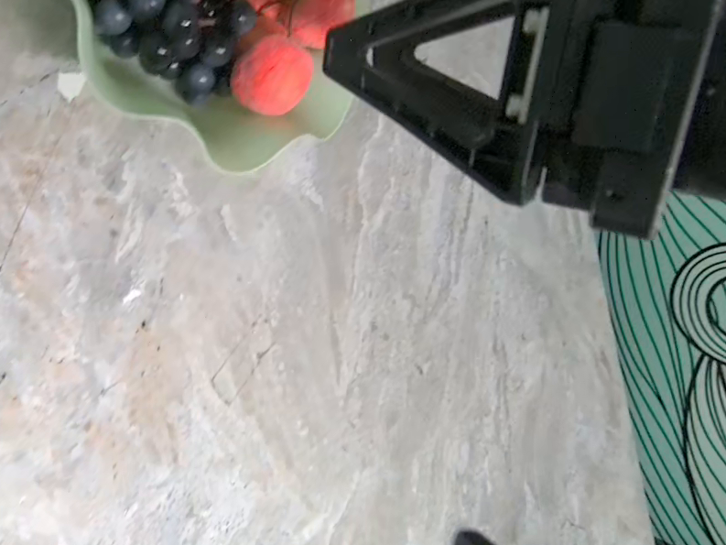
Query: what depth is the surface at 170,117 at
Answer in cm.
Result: approximately 26.5 centimeters
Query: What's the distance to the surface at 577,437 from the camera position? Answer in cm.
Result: approximately 64.2 centimeters
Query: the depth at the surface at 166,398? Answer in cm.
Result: approximately 32.4 centimeters
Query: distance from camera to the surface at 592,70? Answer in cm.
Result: approximately 16.6 centimeters
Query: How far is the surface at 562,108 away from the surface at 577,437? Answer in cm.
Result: approximately 51.1 centimeters
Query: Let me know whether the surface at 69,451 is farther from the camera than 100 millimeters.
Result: yes
